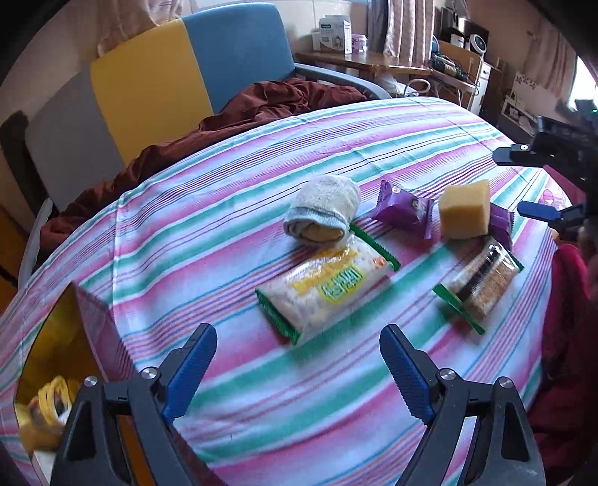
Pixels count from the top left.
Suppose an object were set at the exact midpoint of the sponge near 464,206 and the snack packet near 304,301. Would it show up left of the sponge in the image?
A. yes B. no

A. yes

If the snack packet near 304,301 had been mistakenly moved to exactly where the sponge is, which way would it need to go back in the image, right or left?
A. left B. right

A. left

